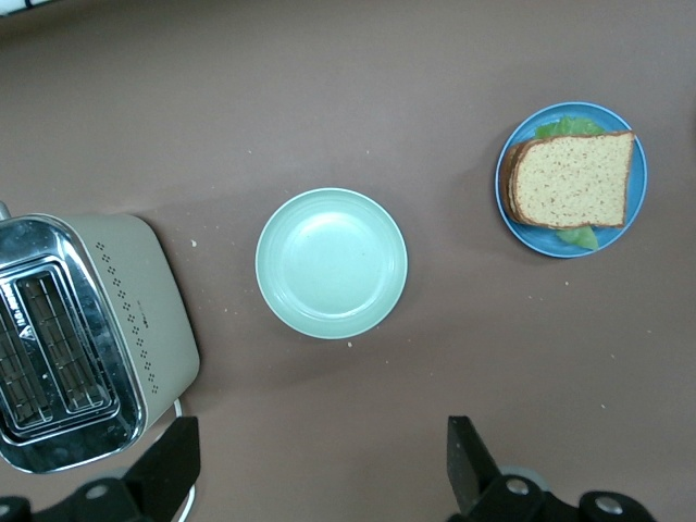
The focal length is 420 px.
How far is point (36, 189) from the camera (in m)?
0.558
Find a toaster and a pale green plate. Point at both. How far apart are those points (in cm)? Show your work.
Toaster: pixel (100, 353), depth ≈ 40.1 cm
Pale green plate: pixel (332, 260), depth ≈ 56.9 cm
Offset in the image plane ≈ 23.4 cm
Depth offset = 56.9 − 40.1 = 16.8 cm
Distance = √(offset in the image plane² + depth offset²) = √(23.4² + 16.8²) = 28.8 cm
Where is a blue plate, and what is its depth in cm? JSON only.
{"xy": [542, 239], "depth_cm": 56.2}
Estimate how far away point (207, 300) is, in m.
0.579
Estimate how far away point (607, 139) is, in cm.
49.1
